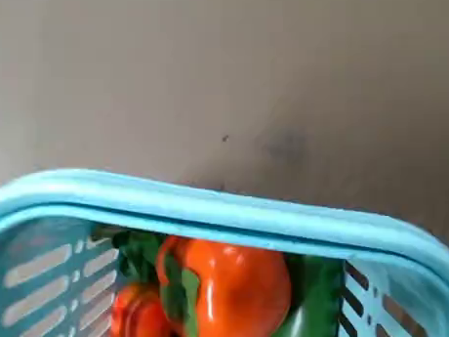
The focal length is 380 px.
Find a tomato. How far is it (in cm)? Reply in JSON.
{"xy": [237, 302], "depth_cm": 19.7}
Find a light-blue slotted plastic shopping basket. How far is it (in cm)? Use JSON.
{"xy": [27, 285], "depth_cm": 16.0}
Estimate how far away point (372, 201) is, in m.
0.270
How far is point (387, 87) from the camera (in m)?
0.256
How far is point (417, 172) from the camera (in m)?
0.266
